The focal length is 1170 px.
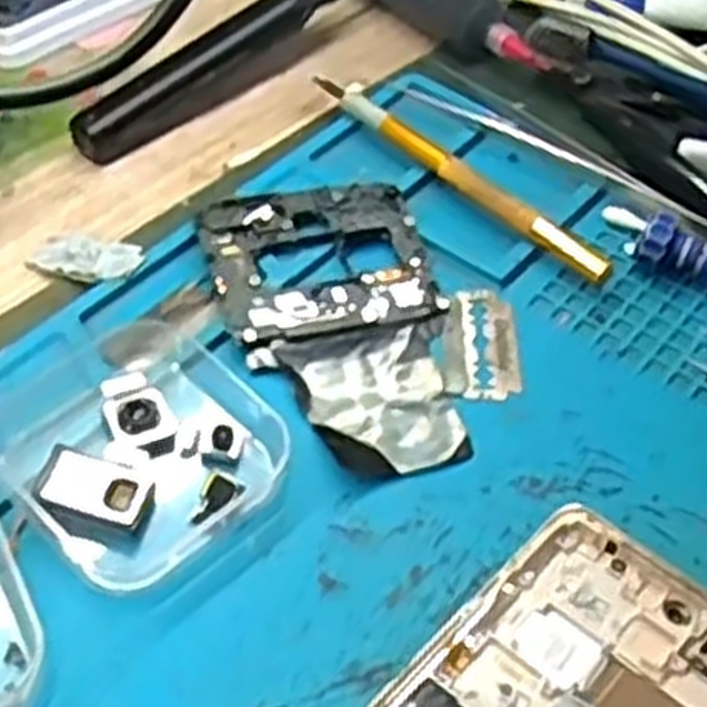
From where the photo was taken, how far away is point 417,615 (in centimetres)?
28.1

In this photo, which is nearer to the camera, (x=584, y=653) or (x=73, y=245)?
(x=584, y=653)

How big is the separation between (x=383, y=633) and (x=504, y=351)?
0.097 m

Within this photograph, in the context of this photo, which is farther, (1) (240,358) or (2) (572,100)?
(2) (572,100)

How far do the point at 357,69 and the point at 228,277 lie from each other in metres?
0.132

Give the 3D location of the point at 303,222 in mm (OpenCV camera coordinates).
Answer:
(-16, -41, 363)

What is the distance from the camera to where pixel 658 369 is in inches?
13.33

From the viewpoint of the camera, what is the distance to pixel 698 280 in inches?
14.07

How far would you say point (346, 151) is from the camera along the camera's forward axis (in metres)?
0.394

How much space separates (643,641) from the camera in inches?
10.85

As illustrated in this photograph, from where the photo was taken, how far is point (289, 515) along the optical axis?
298 millimetres

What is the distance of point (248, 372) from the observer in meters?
0.327

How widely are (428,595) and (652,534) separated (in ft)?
0.202

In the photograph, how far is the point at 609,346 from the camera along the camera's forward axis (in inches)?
13.52

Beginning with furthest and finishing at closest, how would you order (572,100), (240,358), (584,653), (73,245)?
(572,100), (73,245), (240,358), (584,653)

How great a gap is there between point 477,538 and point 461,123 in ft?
0.541

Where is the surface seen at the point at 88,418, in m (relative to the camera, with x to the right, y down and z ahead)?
(-0.069, 0.017, 0.305)

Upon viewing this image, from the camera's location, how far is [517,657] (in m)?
0.272

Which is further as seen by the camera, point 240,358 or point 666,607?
point 240,358

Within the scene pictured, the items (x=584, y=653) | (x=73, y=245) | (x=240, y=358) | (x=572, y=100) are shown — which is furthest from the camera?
(x=572, y=100)

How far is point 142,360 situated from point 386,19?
7.93 inches

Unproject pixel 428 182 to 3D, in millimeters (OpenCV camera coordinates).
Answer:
(24, -56, 383)

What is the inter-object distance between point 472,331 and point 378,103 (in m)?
0.109
